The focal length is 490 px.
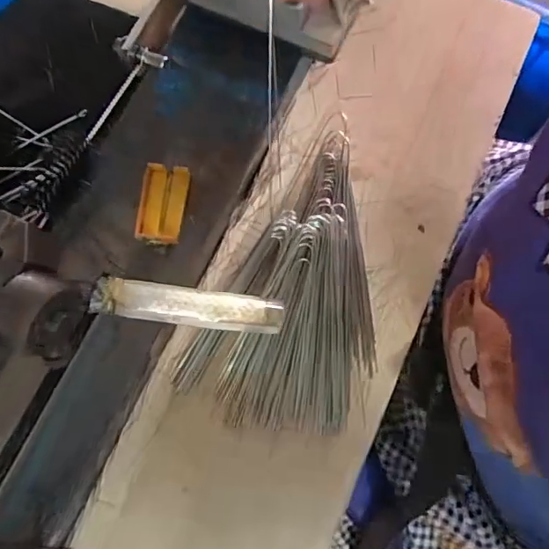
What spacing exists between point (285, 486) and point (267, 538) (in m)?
0.033

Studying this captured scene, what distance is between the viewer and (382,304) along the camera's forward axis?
0.371 m

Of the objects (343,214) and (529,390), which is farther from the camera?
(343,214)

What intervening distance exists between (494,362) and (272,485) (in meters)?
0.179

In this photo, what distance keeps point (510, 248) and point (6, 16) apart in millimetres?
442

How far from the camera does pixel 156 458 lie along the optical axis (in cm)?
35.8

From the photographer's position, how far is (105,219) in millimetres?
343

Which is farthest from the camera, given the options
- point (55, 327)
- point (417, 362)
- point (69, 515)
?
point (417, 362)

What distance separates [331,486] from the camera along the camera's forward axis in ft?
1.147

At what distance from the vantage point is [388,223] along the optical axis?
38.0 cm

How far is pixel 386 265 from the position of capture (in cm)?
37.6

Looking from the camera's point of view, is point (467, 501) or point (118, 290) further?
point (467, 501)

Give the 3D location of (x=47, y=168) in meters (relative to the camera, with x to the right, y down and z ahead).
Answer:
(-0.174, -0.082, 0.372)

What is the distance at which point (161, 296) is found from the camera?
9.40 inches

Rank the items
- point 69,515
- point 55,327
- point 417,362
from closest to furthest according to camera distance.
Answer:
point 55,327 < point 69,515 < point 417,362

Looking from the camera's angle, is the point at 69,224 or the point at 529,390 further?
the point at 69,224

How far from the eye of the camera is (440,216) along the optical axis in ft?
1.243

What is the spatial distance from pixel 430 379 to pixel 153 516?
21.3cm

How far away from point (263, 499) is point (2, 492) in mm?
163

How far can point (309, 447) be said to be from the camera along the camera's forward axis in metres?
0.357

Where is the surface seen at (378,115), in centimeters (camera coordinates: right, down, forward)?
(8.7, -13.3, 39.7)

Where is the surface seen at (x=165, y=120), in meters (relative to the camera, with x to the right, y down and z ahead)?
(-0.080, -0.114, 0.352)

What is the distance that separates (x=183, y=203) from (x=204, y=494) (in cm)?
20.0
